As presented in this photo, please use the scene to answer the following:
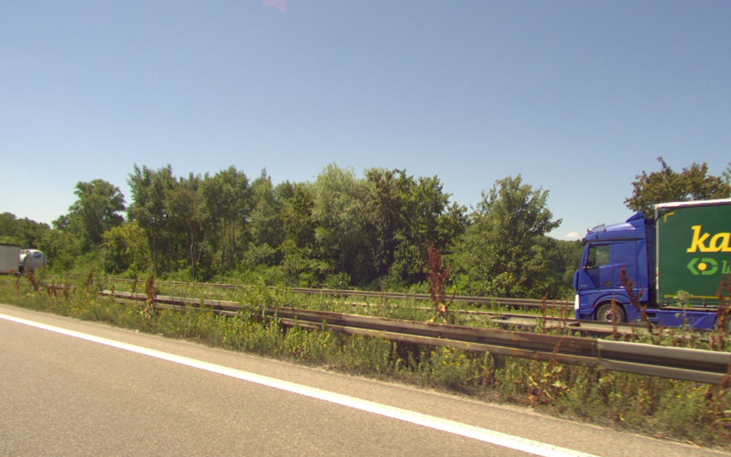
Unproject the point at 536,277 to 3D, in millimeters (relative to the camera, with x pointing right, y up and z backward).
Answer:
(10437, -2907, -32753)

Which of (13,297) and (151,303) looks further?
(13,297)

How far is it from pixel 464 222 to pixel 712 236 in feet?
68.9

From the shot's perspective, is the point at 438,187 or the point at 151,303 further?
the point at 438,187

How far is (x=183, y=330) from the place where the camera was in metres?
11.5

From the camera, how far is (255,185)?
2531 inches

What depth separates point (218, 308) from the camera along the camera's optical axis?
11.4 meters

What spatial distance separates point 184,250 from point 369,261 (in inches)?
1474

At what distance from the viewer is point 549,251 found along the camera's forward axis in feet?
105

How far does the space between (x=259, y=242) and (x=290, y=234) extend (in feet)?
12.2

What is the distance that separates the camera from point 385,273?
41.0m

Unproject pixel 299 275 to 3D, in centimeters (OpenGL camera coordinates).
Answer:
(-548, -378, -4554)

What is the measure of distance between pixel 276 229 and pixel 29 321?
4112 cm

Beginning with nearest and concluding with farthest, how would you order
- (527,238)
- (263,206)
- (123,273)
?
(527,238)
(263,206)
(123,273)

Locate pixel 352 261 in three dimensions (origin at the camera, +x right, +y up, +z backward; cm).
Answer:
(-104, -260, -4364)

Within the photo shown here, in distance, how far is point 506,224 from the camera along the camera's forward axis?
32487 mm

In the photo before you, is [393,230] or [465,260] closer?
[465,260]

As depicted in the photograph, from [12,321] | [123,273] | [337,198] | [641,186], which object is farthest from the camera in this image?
[123,273]

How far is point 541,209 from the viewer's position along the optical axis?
31883 millimetres

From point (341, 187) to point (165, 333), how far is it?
3101 centimetres

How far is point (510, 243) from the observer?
32373 millimetres

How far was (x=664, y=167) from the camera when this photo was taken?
89.6 ft

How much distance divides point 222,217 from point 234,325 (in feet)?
156
